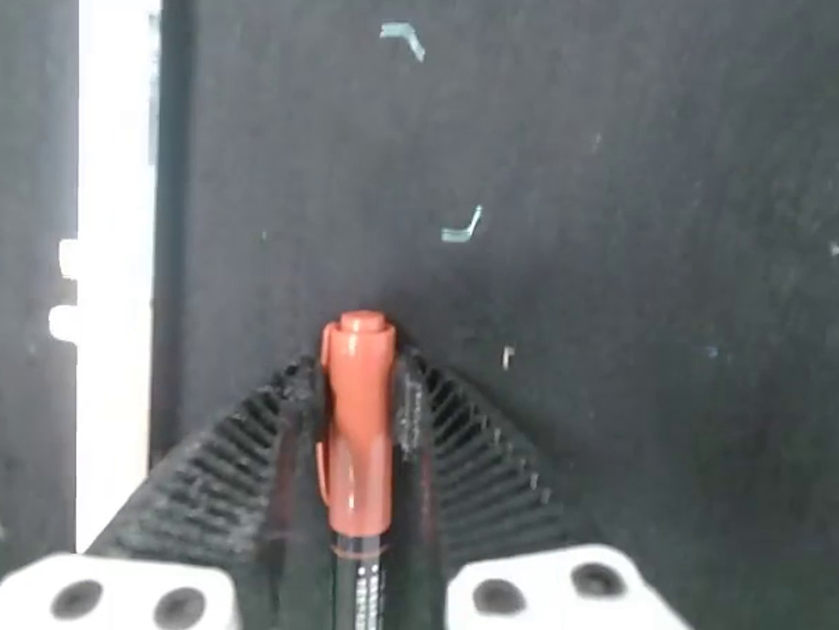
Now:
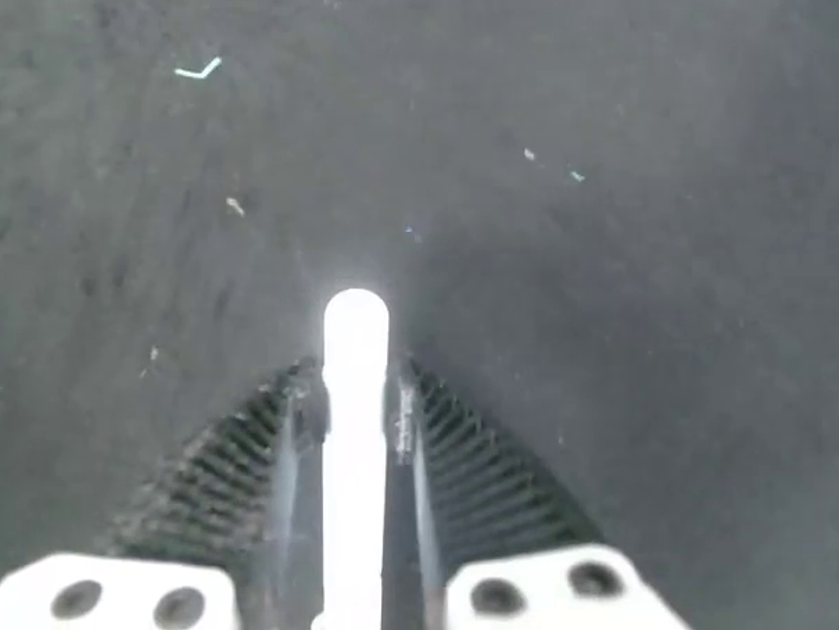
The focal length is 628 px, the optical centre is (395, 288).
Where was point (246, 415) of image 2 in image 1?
on the gripper
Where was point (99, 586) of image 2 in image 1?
on the gripper
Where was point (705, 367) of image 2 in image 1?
out of view
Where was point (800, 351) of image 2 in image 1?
out of view
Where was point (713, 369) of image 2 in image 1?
out of view
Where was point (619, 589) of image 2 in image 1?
on the gripper
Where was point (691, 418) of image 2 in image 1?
out of view
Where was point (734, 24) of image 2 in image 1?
out of view
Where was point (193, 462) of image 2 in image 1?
on the gripper
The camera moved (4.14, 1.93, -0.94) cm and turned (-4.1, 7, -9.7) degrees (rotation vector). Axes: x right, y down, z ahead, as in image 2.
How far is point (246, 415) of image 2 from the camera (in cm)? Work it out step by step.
In image 1: it moves with the camera, so can't triangulate
Depth by eye ≈ 11.0 cm
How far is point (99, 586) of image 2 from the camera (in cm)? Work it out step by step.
In image 1: it moves with the camera, so can't triangulate
Depth by eye ≈ 7.5 cm
